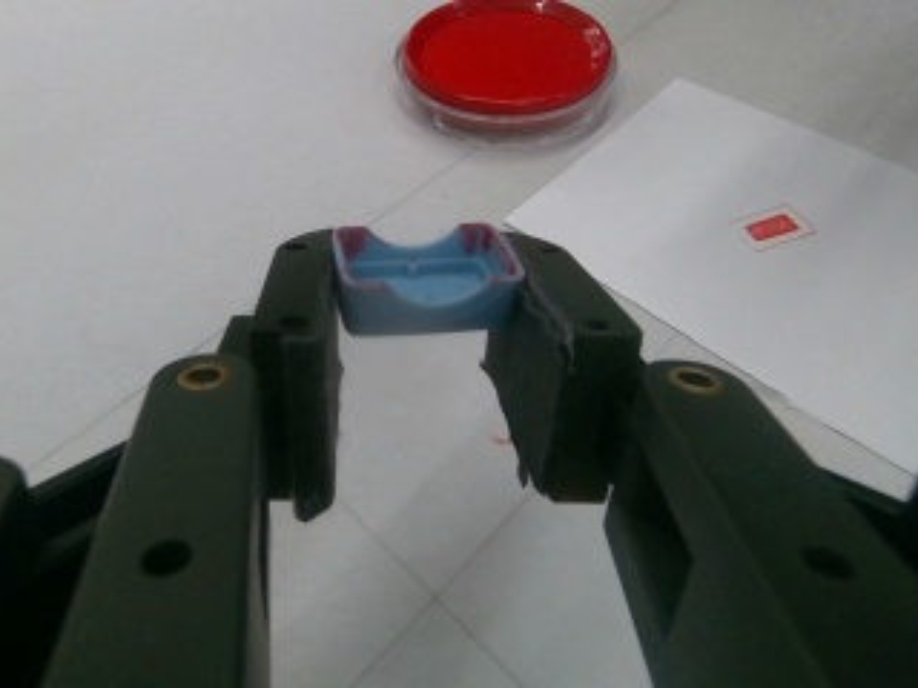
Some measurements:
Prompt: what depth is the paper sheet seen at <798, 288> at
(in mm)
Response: 175mm

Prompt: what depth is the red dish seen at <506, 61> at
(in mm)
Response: 226mm

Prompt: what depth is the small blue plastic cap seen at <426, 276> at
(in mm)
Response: 81mm

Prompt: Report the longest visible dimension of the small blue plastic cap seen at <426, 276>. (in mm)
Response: 23mm

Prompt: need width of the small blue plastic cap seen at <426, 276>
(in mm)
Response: 12mm

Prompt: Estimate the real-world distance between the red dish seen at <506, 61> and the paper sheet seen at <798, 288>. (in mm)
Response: 124mm

